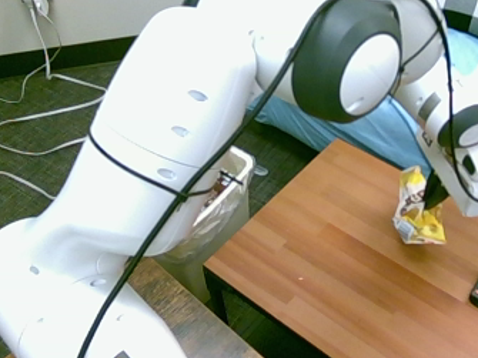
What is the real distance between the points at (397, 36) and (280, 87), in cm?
10.1
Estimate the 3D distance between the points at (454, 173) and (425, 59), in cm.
39.5
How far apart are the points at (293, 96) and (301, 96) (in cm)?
1.5
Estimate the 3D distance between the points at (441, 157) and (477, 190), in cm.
10.9
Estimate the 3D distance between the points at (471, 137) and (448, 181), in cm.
17.0
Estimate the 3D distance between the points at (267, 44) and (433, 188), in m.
0.637
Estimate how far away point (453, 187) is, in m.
0.935
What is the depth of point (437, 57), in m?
0.589
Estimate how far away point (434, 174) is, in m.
0.997
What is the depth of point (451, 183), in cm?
93.8
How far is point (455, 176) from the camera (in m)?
0.925
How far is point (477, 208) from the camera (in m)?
0.896
